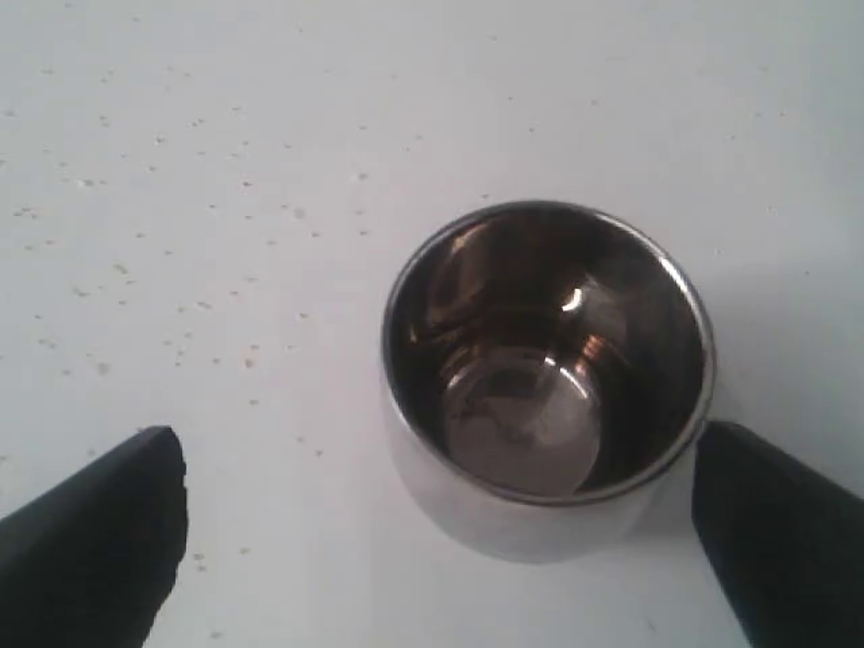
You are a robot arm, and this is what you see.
Question: Would you need to slide right to line up with the cup? Reply YES or NO.
Answer: YES

Question: How far should I advance the hand so its fingertips are level with the cup? Report lengths in meters. Number only.
Answer: 0.089

